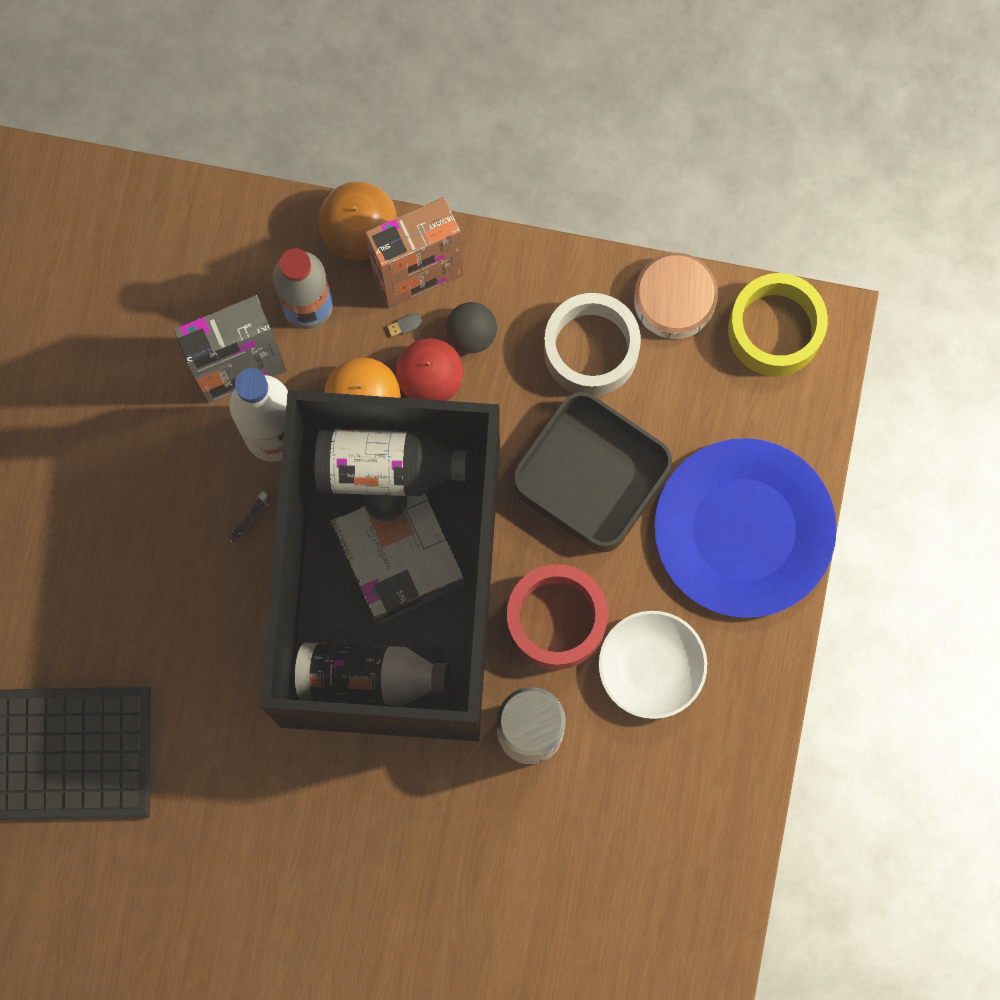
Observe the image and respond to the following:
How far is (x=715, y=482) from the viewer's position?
2.597 meters

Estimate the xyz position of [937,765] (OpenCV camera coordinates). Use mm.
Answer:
(563, 342, 3269)

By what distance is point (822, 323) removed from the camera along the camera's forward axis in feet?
8.472

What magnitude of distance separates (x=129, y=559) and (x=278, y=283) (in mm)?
326

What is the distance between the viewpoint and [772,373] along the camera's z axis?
8.563 ft

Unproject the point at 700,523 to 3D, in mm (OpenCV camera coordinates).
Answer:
(204, 24, 2591)

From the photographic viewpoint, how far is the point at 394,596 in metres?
2.521

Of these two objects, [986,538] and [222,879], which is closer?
[222,879]

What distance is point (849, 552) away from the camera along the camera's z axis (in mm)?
3318

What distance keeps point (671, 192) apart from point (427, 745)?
1115 mm

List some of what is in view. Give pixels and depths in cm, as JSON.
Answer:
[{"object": "box", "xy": [416, 252], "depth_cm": 248.2}, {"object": "tray", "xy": [592, 472], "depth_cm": 260.2}]

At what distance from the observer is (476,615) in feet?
7.736

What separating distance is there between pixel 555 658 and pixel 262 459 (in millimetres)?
368

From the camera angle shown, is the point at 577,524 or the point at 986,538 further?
the point at 986,538

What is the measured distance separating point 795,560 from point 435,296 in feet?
1.512

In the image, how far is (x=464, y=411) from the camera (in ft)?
7.851

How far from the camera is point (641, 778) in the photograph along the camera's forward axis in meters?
2.550

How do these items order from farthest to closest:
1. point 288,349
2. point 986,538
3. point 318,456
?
point 986,538
point 288,349
point 318,456
